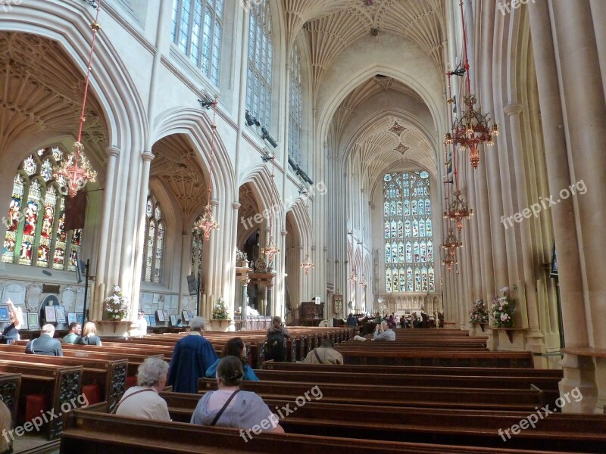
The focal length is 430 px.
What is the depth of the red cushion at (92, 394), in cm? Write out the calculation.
Edge pixels: (91, 384), (91, 404)
True span ≈ 21.8 cm
Span in pixels = 404 - 384 = 20 px
Distance = focal length · true span / span in pixels = 430 · 21.8 / 20 = 468.7 cm
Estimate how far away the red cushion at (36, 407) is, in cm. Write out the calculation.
Edge pixels: (30, 394), (30, 420)
True span ≈ 25.3 cm
Span in pixels = 420 - 394 = 26 px
Distance = focal length · true span / span in pixels = 430 · 25.3 / 26 = 418.4 cm
